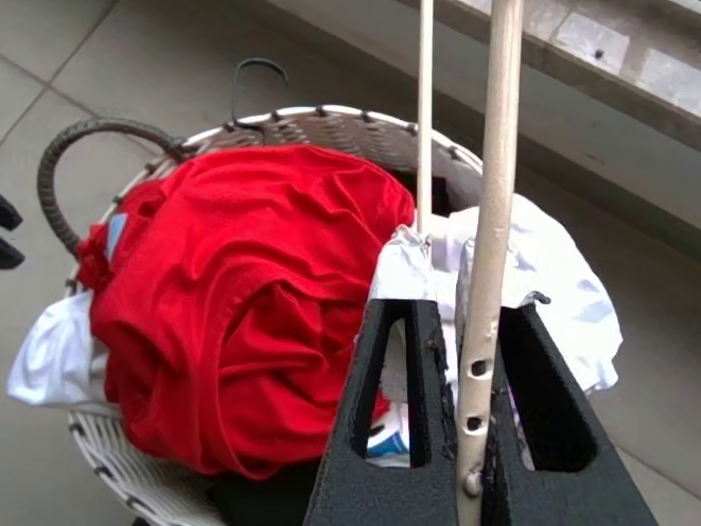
If I'm looking through this camera, how far away is the spot at (245, 476)?
(A) 8.8 inches (B) 19.1 inches
B
What's the camera depth reading for the spot at (590, 191)?
(A) 108.9 inches (B) 202.7 inches (C) 31.4 inches (D) 58.5 inches
C
Depth-wise, the spot at (106, 297) or the spot at (323, 202): which comes first?
(A) the spot at (106, 297) (B) the spot at (323, 202)
A
Find the distance between the spot at (331, 335) and the camera.
(A) 10.7 inches (B) 6.3 inches (C) 18.3 inches (D) 31.3 inches
C
The spot at (158, 390): less than 6.9 inches from camera?
(A) No (B) Yes
A
